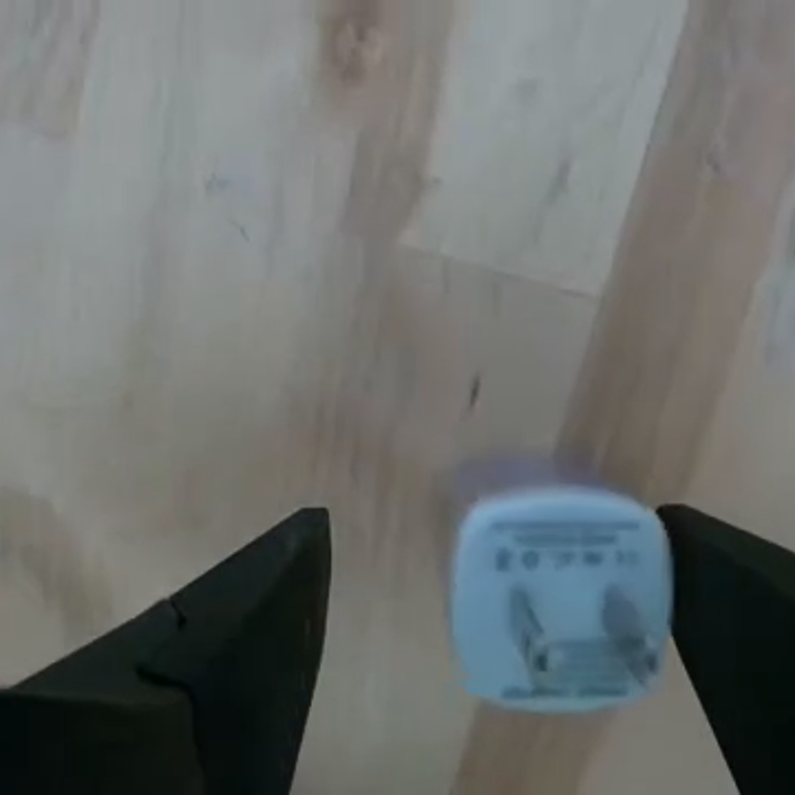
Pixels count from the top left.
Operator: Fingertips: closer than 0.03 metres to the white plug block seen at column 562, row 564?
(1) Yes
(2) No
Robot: (1)
